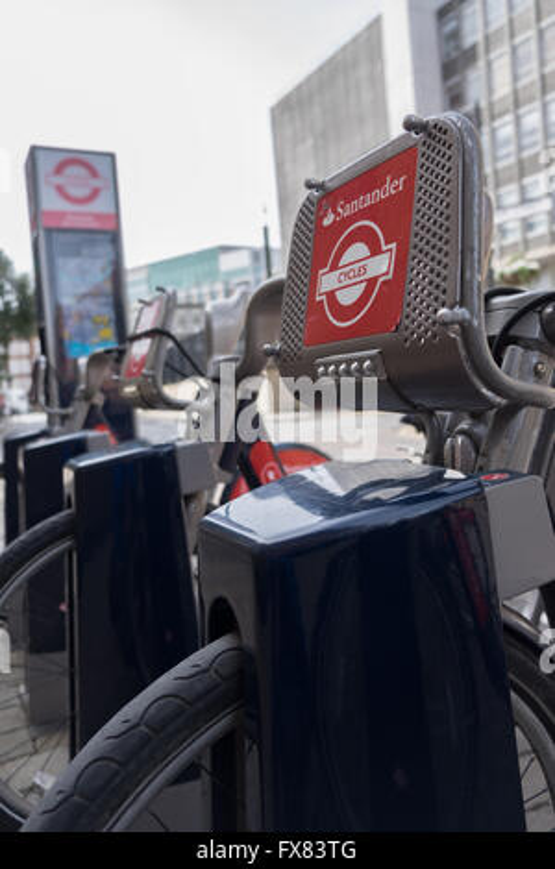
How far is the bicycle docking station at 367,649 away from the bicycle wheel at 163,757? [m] 0.30
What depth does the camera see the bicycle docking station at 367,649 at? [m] 1.70
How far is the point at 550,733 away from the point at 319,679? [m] 0.45
